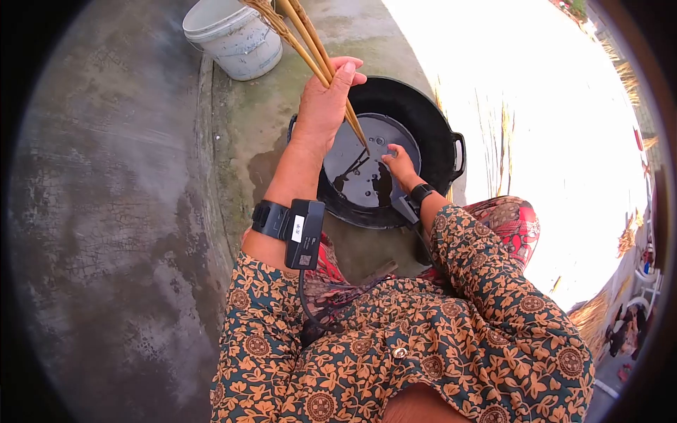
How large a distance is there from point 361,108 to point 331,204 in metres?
0.37

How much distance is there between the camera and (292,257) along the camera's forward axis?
0.20m

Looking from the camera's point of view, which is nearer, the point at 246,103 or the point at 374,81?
the point at 374,81

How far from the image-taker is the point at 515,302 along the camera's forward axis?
6.30 inches

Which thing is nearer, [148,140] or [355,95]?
[148,140]

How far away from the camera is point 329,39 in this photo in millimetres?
684

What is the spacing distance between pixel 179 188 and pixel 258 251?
555mm

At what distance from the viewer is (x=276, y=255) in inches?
8.88

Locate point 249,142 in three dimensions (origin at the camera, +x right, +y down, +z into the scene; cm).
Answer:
(-33.3, -29.2, 73.1)

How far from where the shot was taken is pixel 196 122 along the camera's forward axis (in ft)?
2.17

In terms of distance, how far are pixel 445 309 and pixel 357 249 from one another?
51.0 centimetres

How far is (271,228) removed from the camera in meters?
0.23

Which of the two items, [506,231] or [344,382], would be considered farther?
[506,231]

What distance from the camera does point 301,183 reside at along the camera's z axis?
22.9 cm

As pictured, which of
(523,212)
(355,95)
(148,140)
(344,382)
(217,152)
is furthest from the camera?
(217,152)

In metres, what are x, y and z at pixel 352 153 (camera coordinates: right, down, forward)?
(0.100, -0.462, 1.465)

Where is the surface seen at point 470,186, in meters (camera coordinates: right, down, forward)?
(0.499, -0.128, 0.706)

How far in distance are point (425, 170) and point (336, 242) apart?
0.39 m

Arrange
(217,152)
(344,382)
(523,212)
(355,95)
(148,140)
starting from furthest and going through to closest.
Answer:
(217,152) > (355,95) > (148,140) > (523,212) > (344,382)

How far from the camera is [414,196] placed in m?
0.42

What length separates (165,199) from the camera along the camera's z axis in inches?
19.19

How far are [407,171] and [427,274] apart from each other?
22.3 cm

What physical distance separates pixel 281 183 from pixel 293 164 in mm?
25
